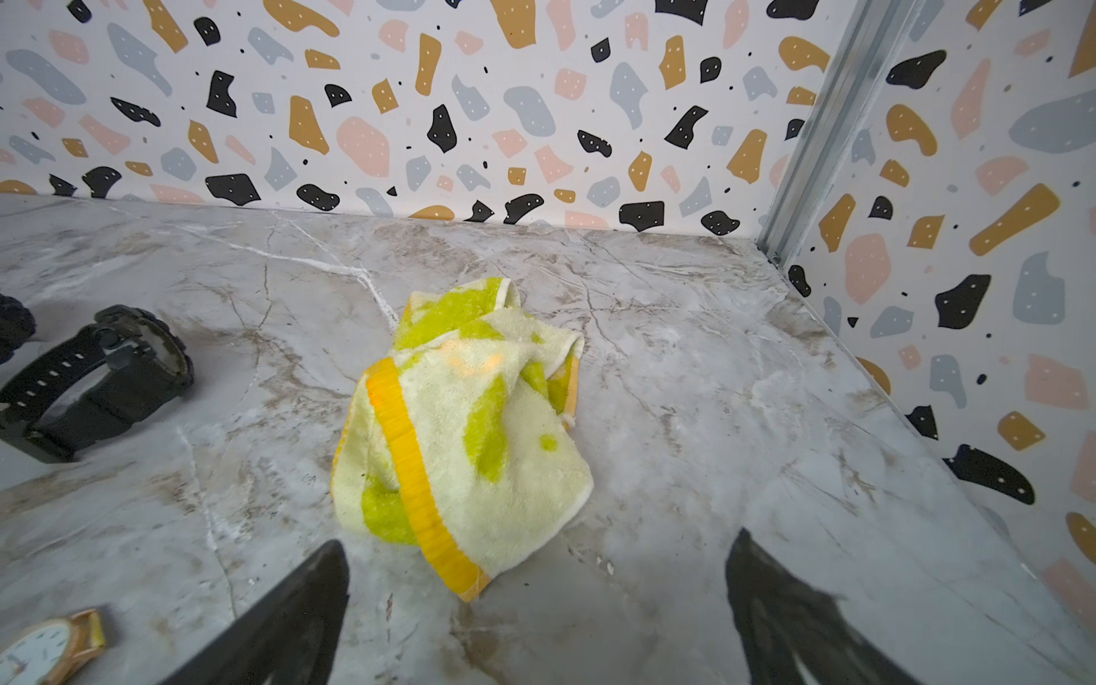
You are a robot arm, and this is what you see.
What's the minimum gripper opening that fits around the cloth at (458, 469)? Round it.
About 0.12 m, judging by the image.
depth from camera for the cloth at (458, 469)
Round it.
Its depth is about 0.16 m.
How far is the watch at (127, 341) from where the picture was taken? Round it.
Somewhere near 0.21 m.
